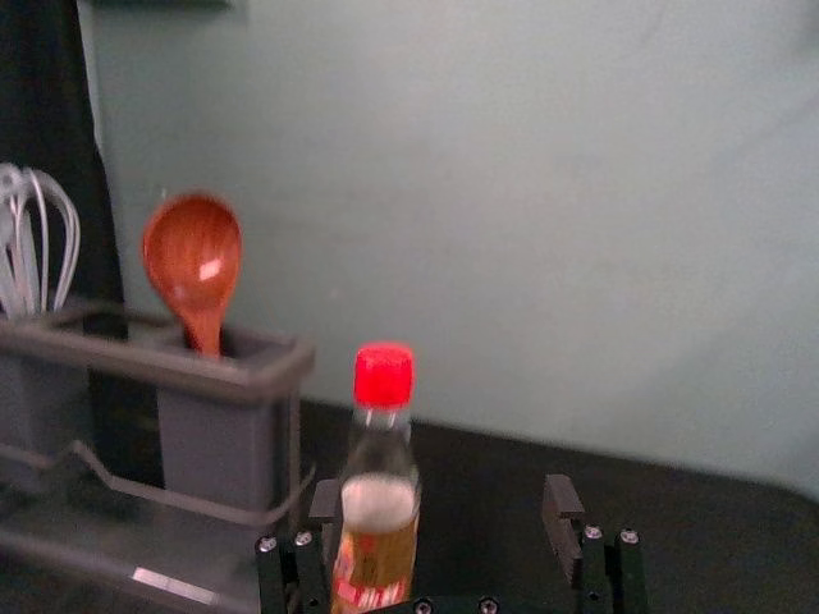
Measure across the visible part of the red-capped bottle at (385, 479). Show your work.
Physical span ~ 4.1 cm
Opposite edges: (342, 476), (418, 482)
Apparent span = sqrt((418 - 342)**2 + (482 - 476)**2) = 76 px
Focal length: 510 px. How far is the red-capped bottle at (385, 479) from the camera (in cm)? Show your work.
Distance from the camera = focal length * physical span / apparent span = 510 * 4.1 / 76 = 27.5 cm
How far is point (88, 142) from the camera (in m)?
0.864
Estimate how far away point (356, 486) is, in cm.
25.6
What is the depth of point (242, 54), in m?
0.792
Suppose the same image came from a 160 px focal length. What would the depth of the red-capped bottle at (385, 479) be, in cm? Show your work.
Distance from the camera = focal length * physical span / apparent span = 160 * 4.1 / 76 = 8.6 cm
